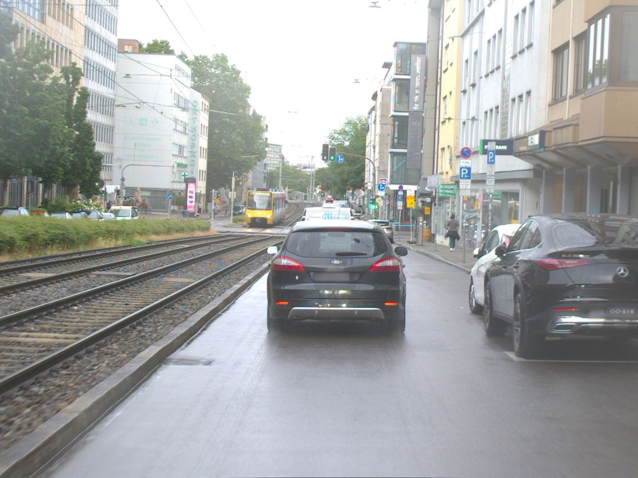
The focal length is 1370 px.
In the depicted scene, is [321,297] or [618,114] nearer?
[321,297]

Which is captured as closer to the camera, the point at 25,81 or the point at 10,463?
the point at 10,463

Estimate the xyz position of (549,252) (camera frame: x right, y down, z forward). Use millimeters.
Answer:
(2426, 142, 14377)

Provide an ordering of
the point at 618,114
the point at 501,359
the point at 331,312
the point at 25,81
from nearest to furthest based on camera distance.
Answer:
1. the point at 501,359
2. the point at 331,312
3. the point at 618,114
4. the point at 25,81

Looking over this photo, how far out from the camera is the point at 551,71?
133 feet

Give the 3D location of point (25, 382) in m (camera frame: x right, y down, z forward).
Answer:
(-2.55, 1.24, 11.92)

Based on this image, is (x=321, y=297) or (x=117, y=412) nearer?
(x=117, y=412)

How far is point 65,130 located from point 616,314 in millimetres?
60701

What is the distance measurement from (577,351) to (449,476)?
20.7 ft

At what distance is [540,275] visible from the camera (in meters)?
14.3

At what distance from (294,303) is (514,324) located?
2.98 metres

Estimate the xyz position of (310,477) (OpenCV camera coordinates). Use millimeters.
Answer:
(-53, 1387, 8017)

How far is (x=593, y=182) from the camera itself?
4045cm

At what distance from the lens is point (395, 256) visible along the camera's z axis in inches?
655

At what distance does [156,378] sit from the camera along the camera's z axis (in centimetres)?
1253

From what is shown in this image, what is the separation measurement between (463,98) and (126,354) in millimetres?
62327

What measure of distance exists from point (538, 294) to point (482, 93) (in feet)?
166

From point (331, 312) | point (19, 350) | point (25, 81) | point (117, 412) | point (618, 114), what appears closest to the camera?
point (117, 412)

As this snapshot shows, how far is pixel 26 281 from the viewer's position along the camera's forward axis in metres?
28.6

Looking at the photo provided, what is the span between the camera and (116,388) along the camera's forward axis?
1081 cm

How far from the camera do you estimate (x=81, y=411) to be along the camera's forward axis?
958cm

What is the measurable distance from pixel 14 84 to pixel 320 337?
46902 millimetres

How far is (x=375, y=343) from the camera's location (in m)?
16.5
